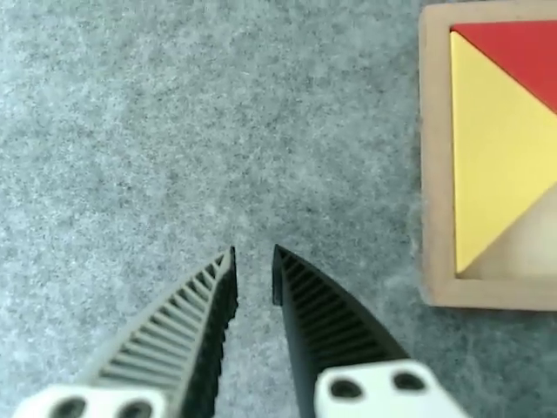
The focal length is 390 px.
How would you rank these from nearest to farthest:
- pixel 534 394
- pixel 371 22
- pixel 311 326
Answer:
pixel 311 326 < pixel 534 394 < pixel 371 22

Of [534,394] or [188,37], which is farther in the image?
[188,37]

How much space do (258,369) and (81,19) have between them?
185 mm

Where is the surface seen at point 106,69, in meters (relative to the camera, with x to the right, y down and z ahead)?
(-0.081, -0.067, 0.188)

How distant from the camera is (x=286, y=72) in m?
0.176

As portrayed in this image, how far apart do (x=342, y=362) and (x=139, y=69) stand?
162 mm

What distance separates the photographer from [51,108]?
0.190m

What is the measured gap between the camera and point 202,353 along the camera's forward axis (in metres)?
0.086

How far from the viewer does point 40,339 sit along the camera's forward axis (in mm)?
179

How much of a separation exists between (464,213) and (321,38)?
0.097 m

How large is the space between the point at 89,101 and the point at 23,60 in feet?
0.142

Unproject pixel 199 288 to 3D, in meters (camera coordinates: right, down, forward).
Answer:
(-0.021, 0.021, 0.106)

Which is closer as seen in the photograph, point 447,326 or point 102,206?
point 447,326

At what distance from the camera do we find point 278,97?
17.5 cm

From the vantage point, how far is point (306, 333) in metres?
0.095

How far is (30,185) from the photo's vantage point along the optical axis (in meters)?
0.188

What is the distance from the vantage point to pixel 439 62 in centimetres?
15.8

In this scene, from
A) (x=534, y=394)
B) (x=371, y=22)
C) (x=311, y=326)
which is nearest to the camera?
(x=311, y=326)

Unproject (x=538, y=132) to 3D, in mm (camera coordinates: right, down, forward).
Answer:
(99, -29, 149)

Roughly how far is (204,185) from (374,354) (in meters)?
0.113

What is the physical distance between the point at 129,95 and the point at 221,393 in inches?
5.50

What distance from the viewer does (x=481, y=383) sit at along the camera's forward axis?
0.152 meters
